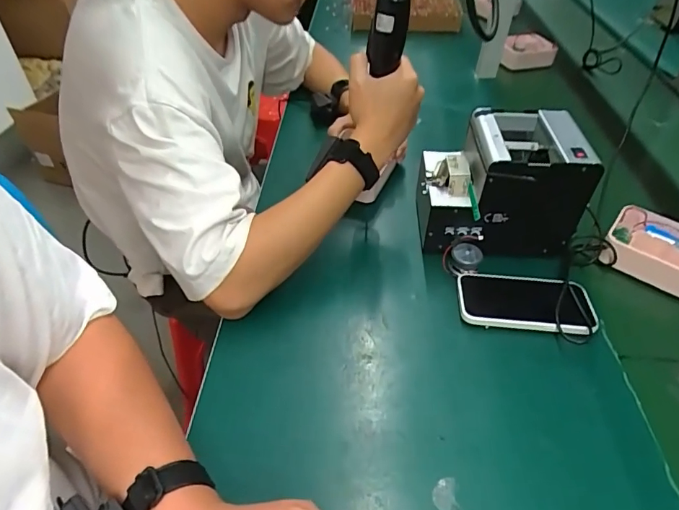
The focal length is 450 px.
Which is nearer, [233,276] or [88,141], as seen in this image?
[233,276]

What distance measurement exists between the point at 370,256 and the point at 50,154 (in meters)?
1.694

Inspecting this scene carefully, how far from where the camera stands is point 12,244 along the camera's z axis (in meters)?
0.299

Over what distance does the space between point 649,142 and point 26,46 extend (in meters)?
2.603

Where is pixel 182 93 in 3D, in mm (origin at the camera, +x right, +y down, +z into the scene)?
(-161, -165, 457)

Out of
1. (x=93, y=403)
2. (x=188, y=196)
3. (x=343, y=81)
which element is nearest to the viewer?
(x=93, y=403)

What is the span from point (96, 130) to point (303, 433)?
394 mm

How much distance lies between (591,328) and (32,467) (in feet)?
1.713

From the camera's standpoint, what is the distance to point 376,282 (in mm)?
592

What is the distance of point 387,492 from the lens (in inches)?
15.28

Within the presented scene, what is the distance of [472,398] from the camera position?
0.458 metres

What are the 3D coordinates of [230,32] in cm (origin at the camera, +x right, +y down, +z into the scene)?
(-15.3, -31.2, 62.9)

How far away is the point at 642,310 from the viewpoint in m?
0.596

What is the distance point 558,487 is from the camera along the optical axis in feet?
1.286

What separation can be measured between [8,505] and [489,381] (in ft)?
1.335

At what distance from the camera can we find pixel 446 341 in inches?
20.07

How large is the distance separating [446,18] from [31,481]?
1.208m

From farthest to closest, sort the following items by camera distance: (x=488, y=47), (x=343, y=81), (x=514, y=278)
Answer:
(x=488, y=47)
(x=343, y=81)
(x=514, y=278)

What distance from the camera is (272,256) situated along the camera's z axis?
486 millimetres

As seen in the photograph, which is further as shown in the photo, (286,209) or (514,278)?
(514,278)

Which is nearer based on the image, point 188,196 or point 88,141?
point 188,196

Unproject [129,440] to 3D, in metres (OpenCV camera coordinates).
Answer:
(-0.174, 0.153, 0.369)

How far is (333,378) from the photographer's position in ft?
1.554
